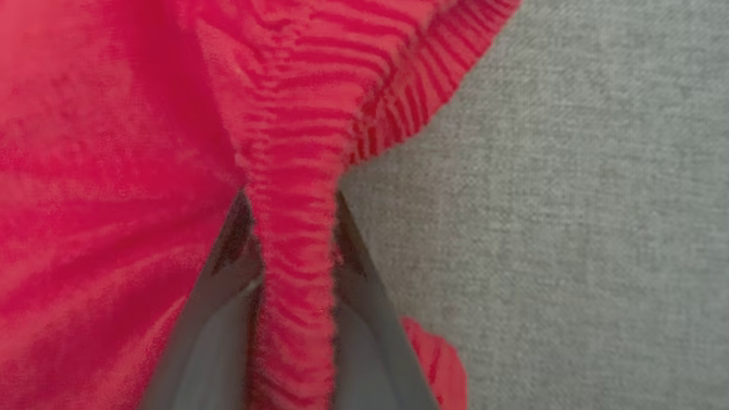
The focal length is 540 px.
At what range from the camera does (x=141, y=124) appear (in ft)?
0.289

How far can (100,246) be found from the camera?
0.089 meters

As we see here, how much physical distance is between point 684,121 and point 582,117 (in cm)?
1.8

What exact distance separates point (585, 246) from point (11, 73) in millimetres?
104

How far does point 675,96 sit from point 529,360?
5.3cm

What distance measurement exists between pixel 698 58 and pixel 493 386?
0.223 ft

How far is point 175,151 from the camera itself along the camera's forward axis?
8.9cm

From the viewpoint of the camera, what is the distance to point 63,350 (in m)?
0.090

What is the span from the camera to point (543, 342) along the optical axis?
0.320 feet

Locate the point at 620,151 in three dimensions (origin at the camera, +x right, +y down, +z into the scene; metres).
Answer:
(0.044, -0.010, 0.098)

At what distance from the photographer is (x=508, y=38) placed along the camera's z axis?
0.317 feet

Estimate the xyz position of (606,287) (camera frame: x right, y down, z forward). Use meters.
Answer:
(0.041, 0.014, 0.098)

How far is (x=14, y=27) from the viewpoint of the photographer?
0.085 m

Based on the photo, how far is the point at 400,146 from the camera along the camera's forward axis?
0.313 ft

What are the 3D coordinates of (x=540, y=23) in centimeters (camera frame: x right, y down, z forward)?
(3.2, -3.3, 9.7)

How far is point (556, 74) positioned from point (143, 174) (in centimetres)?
7.5

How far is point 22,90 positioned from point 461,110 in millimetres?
77

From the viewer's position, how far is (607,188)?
98mm
